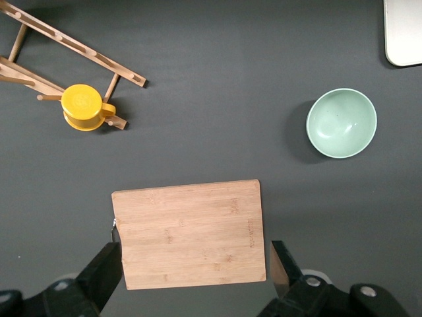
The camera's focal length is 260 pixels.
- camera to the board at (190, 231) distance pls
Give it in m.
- Around 0.575 m.
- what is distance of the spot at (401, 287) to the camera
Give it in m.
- Close to 0.590 m.
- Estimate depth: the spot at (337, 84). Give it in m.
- Estimated at 0.535 m.
